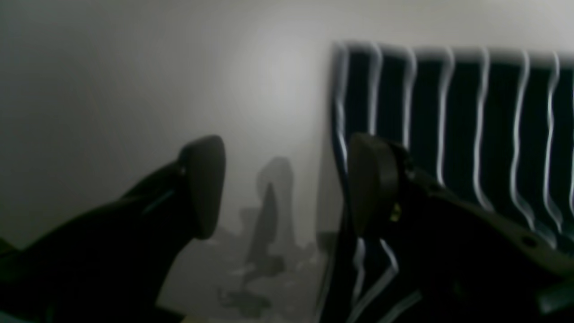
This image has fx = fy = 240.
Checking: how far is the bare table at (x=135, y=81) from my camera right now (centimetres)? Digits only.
21.4
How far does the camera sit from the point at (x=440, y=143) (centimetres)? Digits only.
18.9
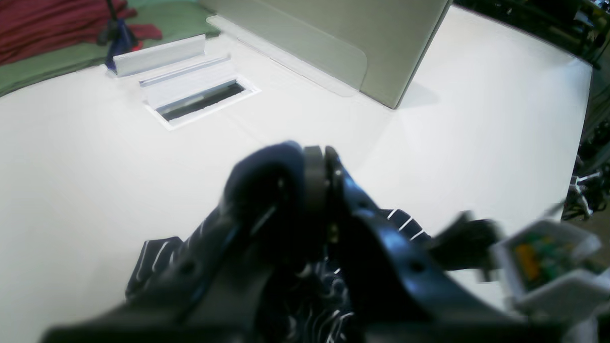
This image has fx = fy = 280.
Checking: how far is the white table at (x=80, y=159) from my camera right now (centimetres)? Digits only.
45.4
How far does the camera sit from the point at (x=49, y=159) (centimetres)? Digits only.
44.7
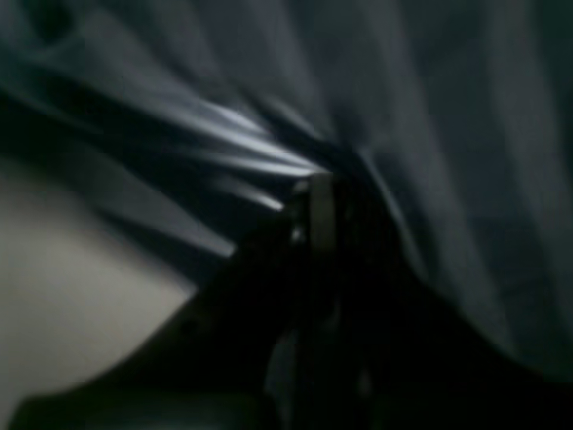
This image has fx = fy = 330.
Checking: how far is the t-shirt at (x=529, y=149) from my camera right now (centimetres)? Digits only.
10.5
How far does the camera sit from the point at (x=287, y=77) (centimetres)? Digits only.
12.1
